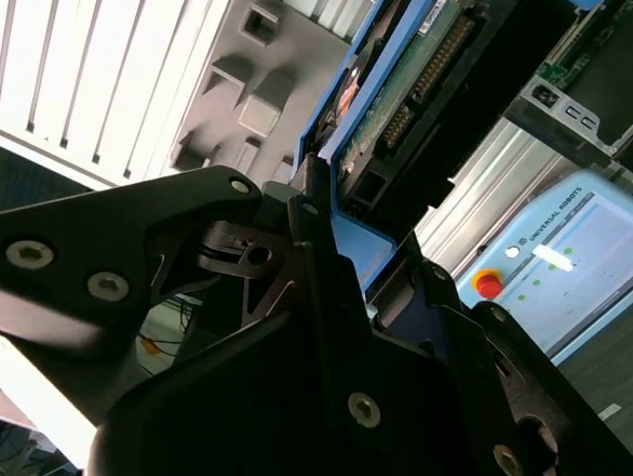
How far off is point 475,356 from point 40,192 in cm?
168.8

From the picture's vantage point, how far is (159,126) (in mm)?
498

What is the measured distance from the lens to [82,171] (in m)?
0.532

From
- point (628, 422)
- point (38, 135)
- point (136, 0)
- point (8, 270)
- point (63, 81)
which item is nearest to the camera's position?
point (8, 270)

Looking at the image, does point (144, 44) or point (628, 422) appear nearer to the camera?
point (144, 44)

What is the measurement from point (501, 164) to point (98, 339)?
1.676ft

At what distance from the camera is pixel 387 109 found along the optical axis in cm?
13.4

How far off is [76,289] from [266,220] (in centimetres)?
5.4

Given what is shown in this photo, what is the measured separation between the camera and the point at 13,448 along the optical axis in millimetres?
2054

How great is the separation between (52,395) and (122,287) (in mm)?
19

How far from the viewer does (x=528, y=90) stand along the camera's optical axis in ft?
0.967

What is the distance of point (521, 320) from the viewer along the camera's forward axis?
57.9cm

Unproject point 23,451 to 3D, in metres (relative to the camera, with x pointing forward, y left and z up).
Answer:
(2.059, 1.409, -1.025)

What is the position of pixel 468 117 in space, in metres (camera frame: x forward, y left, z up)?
(0.124, -0.044, 0.035)

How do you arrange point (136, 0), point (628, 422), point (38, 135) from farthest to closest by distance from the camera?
point (628, 422)
point (38, 135)
point (136, 0)

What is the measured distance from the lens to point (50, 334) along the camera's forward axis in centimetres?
6.6

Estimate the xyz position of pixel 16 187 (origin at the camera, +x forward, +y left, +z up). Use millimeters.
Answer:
(1458, 1026, 172)

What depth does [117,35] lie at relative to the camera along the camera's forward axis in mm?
448

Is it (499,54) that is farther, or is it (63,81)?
(63,81)

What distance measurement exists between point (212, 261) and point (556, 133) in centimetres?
32.4

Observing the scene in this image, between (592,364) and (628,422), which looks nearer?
(592,364)

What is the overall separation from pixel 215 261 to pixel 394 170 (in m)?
0.063

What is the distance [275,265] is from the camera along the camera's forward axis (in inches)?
4.55
